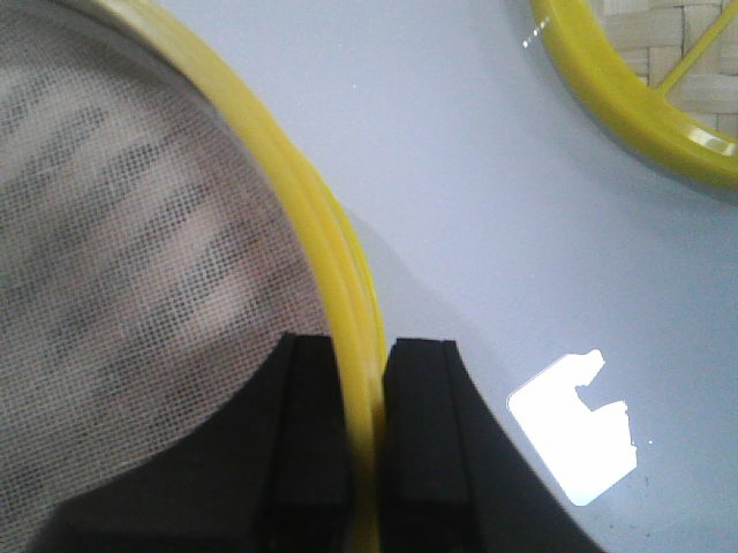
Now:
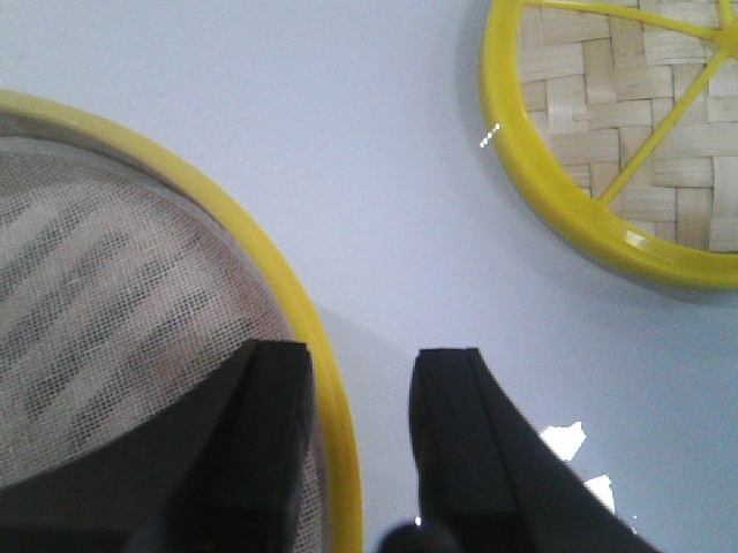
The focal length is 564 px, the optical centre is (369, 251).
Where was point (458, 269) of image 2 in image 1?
[493, 167]
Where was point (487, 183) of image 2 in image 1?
[529, 73]
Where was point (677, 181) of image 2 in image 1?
out of view
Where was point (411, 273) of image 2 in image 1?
[441, 170]
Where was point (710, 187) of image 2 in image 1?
out of view
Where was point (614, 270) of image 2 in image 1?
[665, 171]
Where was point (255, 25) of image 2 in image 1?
out of view
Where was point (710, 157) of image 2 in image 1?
out of view
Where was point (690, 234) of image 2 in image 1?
out of view
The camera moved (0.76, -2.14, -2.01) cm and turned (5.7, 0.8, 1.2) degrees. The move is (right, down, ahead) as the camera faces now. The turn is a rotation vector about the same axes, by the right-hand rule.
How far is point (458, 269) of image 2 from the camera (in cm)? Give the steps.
Match in image 1: (493, 167)
Lens distortion: small
Corrected for the turn = (493, 167) rotated by (-5.7, -0.8, -1.2) degrees = (482, 221)
Disparity in y = 221 − 269 = -48 px
Pixels from centre = 221 − 251 = -30 px
Depth = (focal length × move down − pixels from centre × move ahead) ÷ disparity = (564 × (-2.14) − (-30) × (-2.01)) ÷ (-48) = (-1206.96 − 60.3) ÷ (-48) = -1267.26 ÷ (-48) = 26.4 cm
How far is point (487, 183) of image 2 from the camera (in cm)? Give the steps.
Match in image 1: (529, 73)
Lens distortion: small
Corrected for the turn = (529, 73) rotated by (-5.7, -0.8, -1.2) degrees = (513, 130)
Disparity in y = 130 − 183 = -53 px
Pixels from centre = 130 − 251 = -121 px
Depth = (focal length × move down − pixels from centre × move ahead) ÷ disparity = (564 × (-2.14) − (-121) × (-2.01)) ÷ (-53) = (-1206.96 − 243.21) ÷ (-53) = -1450.17 ÷ (-53) = 27.4 cm
